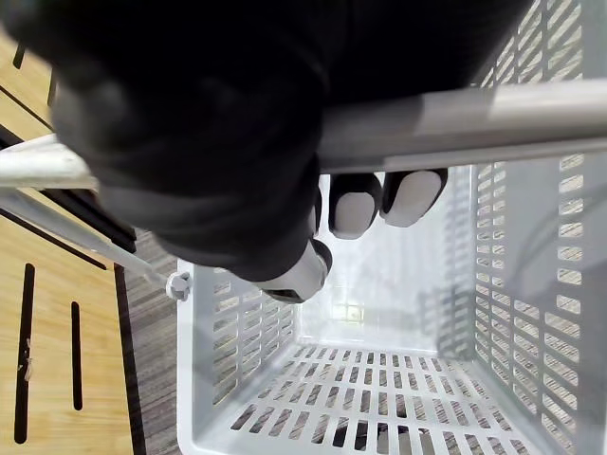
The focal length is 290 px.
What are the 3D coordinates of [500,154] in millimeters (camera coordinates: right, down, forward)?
(44, -18, 62)

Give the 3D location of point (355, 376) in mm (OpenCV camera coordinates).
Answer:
(61, 143, 296)

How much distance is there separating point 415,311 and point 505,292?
10.1 centimetres

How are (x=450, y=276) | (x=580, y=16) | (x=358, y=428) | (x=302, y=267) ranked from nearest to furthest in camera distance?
1. (x=302, y=267)
2. (x=580, y=16)
3. (x=358, y=428)
4. (x=450, y=276)

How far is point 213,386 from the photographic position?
0.752ft

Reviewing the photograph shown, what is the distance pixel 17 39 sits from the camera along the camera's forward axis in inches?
1.66

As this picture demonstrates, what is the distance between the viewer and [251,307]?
27.0 cm

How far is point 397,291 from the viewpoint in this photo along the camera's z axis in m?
0.335

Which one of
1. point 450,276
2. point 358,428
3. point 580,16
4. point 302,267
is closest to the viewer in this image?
point 302,267

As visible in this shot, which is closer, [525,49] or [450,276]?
[525,49]

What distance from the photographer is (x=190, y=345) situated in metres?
0.214

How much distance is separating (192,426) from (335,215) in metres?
0.200

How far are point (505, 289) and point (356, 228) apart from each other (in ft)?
0.698

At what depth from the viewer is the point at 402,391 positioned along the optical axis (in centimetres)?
25.4

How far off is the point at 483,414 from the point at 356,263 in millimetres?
180

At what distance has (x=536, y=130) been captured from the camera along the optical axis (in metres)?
0.056

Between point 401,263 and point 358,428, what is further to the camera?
point 401,263

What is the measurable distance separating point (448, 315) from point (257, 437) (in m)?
0.232

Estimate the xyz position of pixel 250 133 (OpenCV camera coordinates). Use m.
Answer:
(-0.007, -0.017, 0.047)

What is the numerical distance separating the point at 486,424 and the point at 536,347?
7.1 cm

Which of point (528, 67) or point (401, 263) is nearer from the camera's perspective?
point (528, 67)

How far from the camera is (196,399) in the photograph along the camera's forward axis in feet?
0.709

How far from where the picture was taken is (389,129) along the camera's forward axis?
0.062 meters
